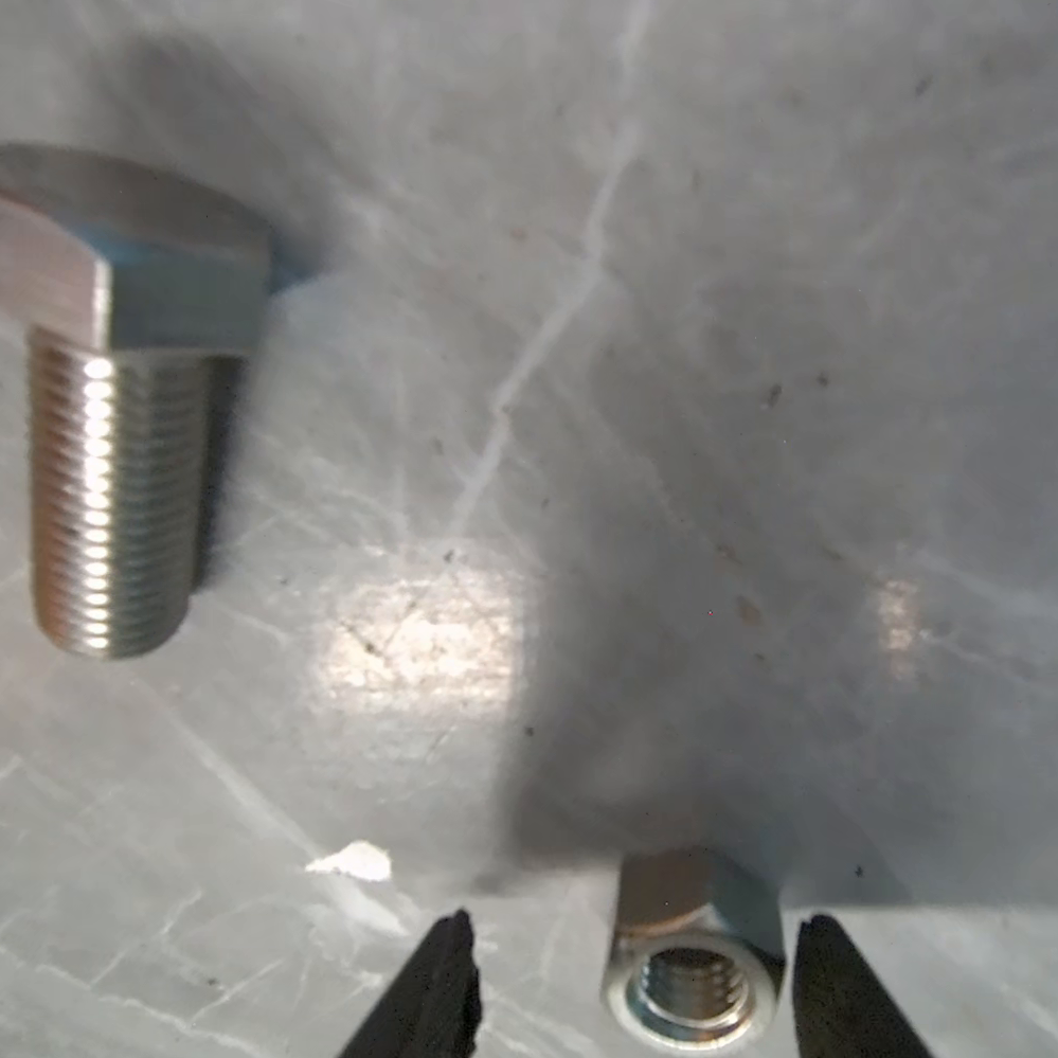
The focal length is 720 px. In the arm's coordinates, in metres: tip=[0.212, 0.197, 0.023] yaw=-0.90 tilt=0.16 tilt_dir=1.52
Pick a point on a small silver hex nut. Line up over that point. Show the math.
Small silver hex nut: pixel (684, 971)
Spot straight below the gripper: (628, 948)
Error right in the picture: about 0.008 m
Error up in the picture: about -0.008 m
Picture right, in the arm's axes = (cos(yaw), sin(yaw)) = (cos(-0.90), sin(-0.90)) = (0.622, -0.783)
Picture up, in the arm's axes = (-sin(yaw), cos(yaw)) = (0.783, 0.622)
Move = error right * picture right + error up * picture up = 0.008 * (0.622, -0.783) + (-0.008) * (0.783, 0.622) = (-0.001, -0.011) m
Goal = tip + move = (0.212, 0.197) + (-0.001, -0.011) = (0.211, 0.186) m
Length of the move = sqrt((-0.001)^2 + (-0.011)^2) = 0.011 m
Lined up to begin with (within 0.02 m)? 0.011 < 0.02, so yes
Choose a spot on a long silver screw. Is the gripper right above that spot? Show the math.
Long silver screw: pixel (114, 406)
Spot straight below the gripper: (628, 948)
Error right in the picture: about -0.049 m
Error up in the picture: about 0.068 m
Picture right, in the arm's axes = (cos(yaw), sin(yaw)) = (cos(-0.90), sin(-0.90)) = (0.622, -0.783)
Picture up, in the arm's axes = (-sin(yaw), cos(yaw)) = (0.783, 0.622)
Move = error right * picture right + error up * picture up = -0.049 * (0.622, -0.783) + 0.068 * (0.783, 0.622) = (0.023, 0.081) m
Goal = tip + move = (0.212, 0.197) + (0.023, 0.081) = (0.235, 0.278) m
Length of the move = sqrt(0.023^2 + 0.081^2) = 0.084 m
Lined up (within 0.02 m)? 0.084 >= 0.02, so no
